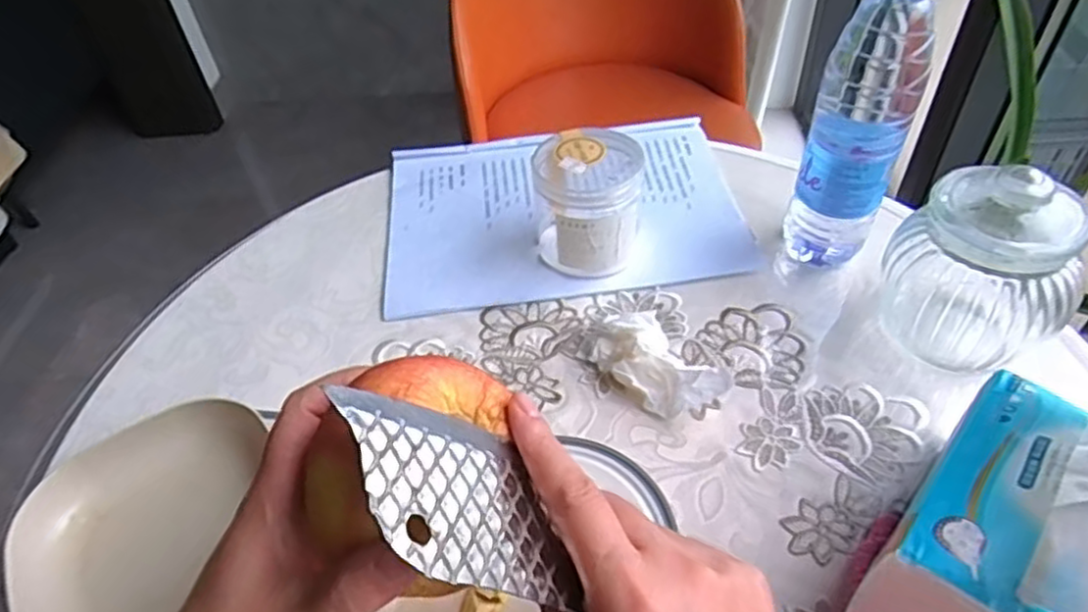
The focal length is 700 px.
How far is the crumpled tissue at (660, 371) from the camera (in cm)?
46.1
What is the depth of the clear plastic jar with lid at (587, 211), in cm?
52.8
